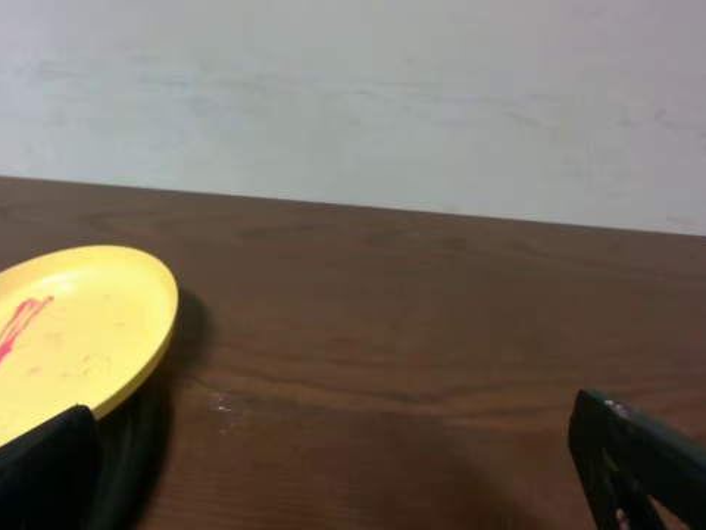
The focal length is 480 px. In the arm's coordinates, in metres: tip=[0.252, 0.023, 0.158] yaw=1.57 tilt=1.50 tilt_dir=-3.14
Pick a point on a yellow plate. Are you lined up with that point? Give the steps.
Yellow plate: at (46, 343)
Spot straight below the gripper: below the image
Error right in the image ≈ -0.192 m
Error up in the image ≈ 0.201 m
Image right, in the arm's axes = (cos(yaw), sin(yaw)) = (cos(1.57), sin(1.57)) = (0.001, 1.000)
Image up, in the arm's axes = (-sin(yaw), cos(yaw)) = (-1.000, 0.001)
Move = error right × image right + error up × image up = -0.192 × (0.001, 1.000) + 0.201 × (-1.000, 0.001) = (-0.201, -0.192) m
New position = tip + move = (0.252, 0.023) + (-0.201, -0.192) = (0.051, -0.169) m
Length of the move = √((-0.201)² + (-0.192)²) = 0.278 m
Lined up (within 0.02 m)? 0.278 ≥ 0.02, so no
